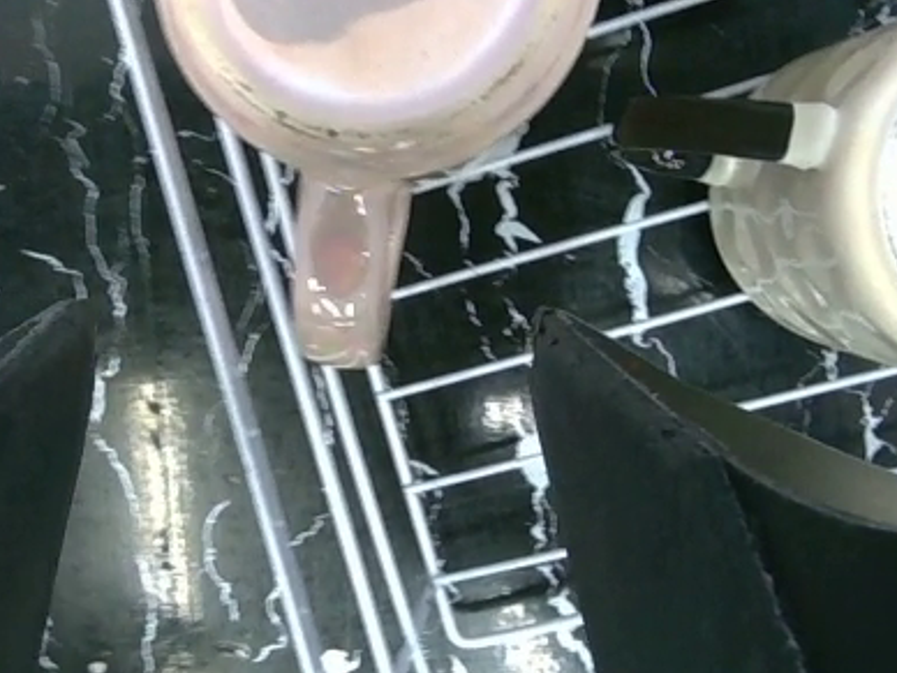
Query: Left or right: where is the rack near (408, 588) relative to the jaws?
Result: Right
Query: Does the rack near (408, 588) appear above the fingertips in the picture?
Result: No
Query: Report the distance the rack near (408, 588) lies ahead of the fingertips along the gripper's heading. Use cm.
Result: Around 1.6 cm
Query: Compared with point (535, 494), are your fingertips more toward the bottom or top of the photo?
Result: Top
